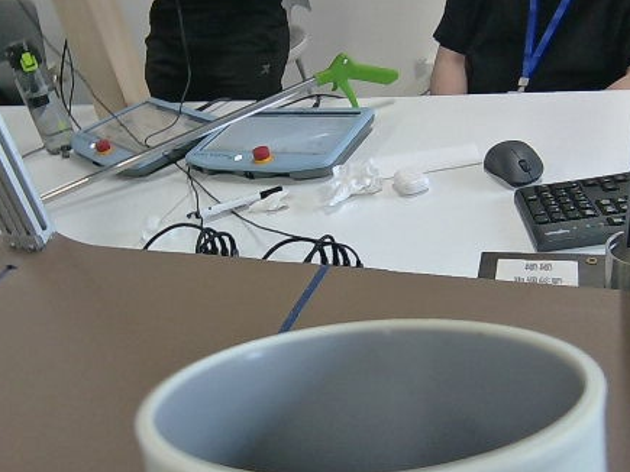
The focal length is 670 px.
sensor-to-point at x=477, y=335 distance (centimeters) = 15.4
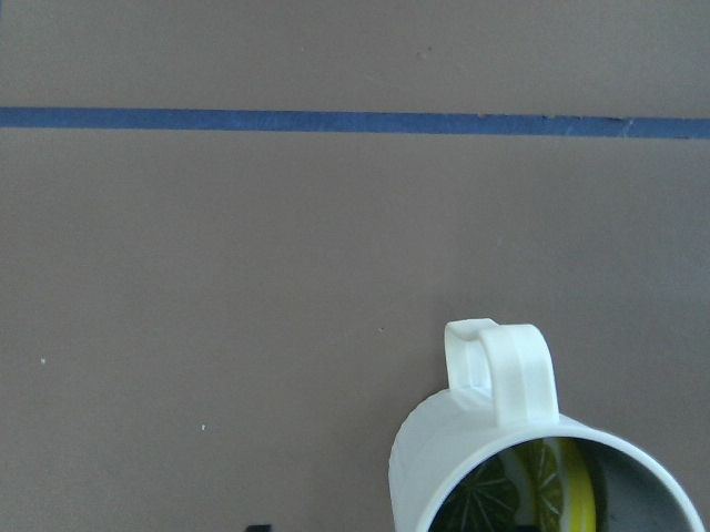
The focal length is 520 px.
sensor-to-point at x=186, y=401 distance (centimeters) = 23.3
